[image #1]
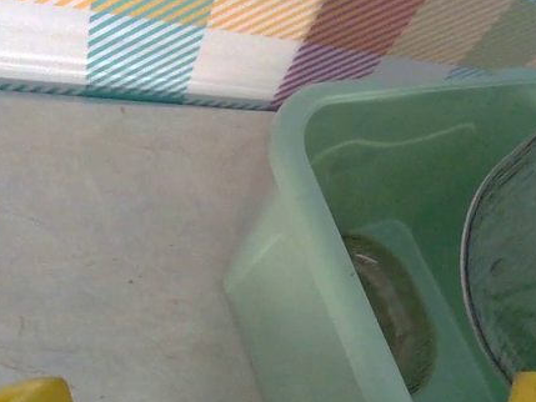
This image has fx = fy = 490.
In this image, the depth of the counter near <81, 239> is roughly 0.365 meters.
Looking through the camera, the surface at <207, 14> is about 0.389 meters away.
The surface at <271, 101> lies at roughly 0.497 meters from the camera.
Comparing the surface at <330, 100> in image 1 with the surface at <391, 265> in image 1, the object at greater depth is the surface at <391, 265> in image 1.
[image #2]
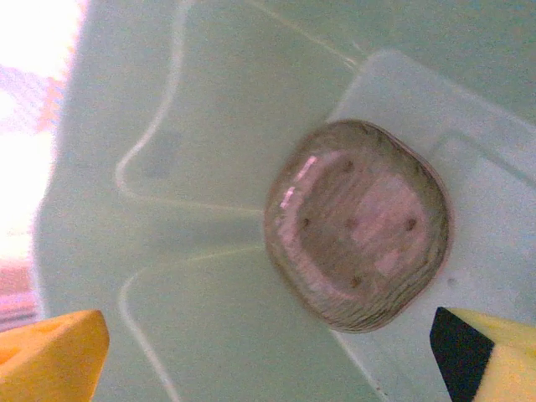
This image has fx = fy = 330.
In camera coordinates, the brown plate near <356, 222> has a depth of 0.257 meters.
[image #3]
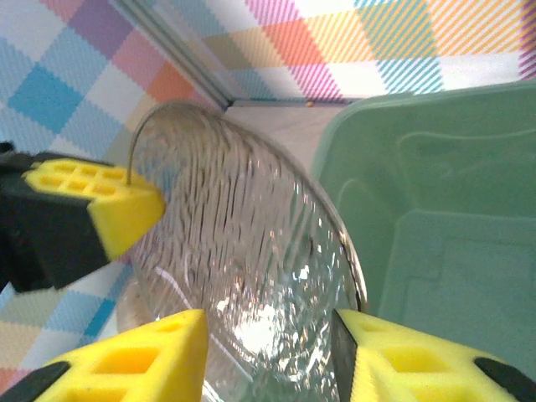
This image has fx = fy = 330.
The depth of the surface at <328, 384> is 0.124 meters.
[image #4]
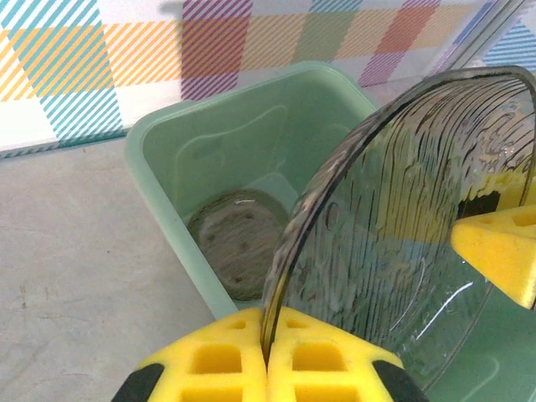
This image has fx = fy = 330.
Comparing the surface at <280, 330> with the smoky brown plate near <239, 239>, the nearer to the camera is the surface at <280, 330>.
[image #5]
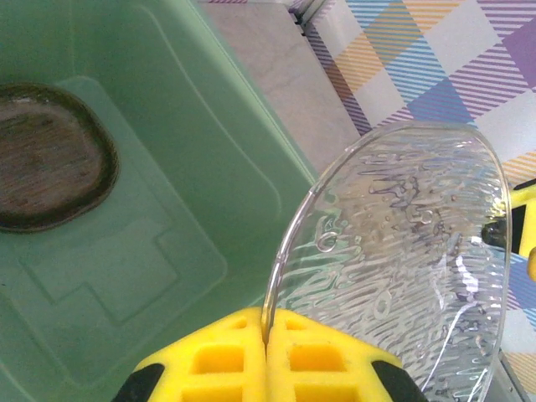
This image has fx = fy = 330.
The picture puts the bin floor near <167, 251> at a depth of 0.387 meters.
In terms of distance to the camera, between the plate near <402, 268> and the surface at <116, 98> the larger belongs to the surface at <116, 98>.
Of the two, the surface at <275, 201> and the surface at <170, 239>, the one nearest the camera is the surface at <275, 201>.
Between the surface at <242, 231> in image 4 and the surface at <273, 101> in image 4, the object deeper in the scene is the surface at <242, 231> in image 4.
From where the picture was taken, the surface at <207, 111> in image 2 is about 0.215 meters away.
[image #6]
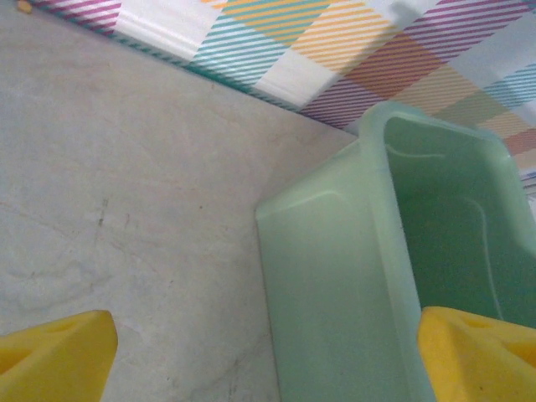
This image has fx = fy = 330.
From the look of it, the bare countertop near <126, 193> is 0.311 meters from the camera.
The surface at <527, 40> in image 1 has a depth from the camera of 0.486 meters.
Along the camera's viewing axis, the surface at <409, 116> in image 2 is 0.235 meters out.
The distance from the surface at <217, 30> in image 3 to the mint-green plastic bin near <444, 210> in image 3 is 0.492 meters.
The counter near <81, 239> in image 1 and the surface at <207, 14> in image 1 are 0.198 meters apart.
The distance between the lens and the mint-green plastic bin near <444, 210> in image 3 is 0.397 meters.
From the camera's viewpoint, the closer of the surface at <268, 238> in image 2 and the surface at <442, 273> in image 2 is the surface at <442, 273> in image 2.
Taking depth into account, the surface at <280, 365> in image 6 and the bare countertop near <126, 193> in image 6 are 0.233 meters apart.
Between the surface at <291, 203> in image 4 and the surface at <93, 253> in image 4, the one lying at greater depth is the surface at <291, 203> in image 4.
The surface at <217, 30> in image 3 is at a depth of 0.604 meters.
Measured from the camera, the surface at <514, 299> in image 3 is 0.328 meters away.
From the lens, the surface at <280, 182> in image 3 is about 0.133 meters away.
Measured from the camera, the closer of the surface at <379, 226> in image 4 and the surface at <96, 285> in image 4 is the surface at <379, 226> in image 4.
